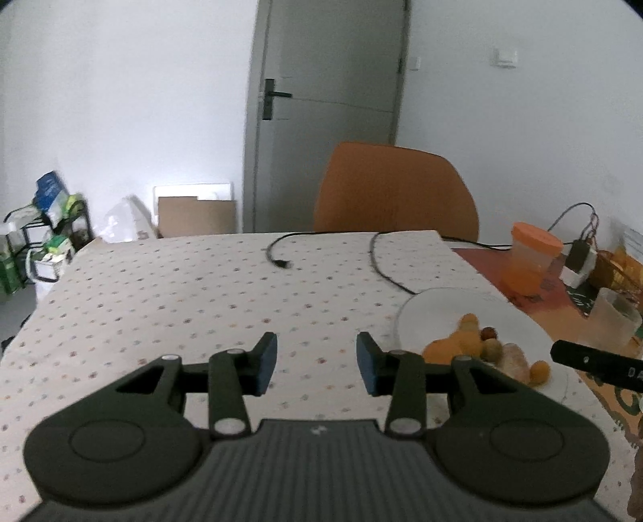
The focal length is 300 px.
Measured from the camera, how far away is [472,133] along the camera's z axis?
3.446 ft

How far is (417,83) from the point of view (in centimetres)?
135.3

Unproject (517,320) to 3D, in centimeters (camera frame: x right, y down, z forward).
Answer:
(24.8, 6.4, 31.4)

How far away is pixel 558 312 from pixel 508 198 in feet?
2.207

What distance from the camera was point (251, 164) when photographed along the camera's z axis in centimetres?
153.7

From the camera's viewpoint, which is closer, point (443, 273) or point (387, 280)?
point (387, 280)

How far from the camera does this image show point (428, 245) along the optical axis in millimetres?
550

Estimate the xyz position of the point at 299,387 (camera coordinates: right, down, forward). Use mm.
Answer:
(-18, 105, 251)

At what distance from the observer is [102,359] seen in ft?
0.766

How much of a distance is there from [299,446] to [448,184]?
842 millimetres

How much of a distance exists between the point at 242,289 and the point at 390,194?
53.2 cm

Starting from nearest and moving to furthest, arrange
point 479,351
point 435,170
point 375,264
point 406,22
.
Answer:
1. point 479,351
2. point 375,264
3. point 435,170
4. point 406,22

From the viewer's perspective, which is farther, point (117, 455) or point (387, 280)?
point (387, 280)

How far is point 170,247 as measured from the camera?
44.6 cm

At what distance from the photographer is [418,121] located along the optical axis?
4.629 feet

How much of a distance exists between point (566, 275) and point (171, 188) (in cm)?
174.6

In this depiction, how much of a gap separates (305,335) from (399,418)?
253 mm

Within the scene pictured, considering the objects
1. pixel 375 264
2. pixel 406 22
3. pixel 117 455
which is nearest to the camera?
pixel 117 455

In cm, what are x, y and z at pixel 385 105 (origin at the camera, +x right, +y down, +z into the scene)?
(38.0, -96.5, 154.3)

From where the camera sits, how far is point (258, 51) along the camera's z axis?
1.231 metres

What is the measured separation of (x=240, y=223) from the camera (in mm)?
1686

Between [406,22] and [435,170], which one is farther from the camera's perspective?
[406,22]

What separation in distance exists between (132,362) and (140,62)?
1.649 metres
